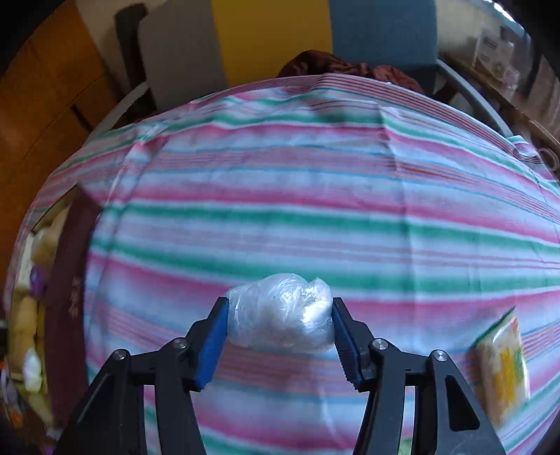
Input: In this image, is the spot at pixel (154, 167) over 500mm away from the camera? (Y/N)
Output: N.
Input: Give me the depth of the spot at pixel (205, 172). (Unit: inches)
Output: 7.9
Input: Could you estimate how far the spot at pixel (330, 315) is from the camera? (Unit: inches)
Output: 4.2
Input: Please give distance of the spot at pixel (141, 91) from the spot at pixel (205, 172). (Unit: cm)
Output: 86.4
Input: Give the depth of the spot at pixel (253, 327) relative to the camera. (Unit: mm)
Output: 104
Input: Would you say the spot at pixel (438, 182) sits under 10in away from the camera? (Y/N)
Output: Y.
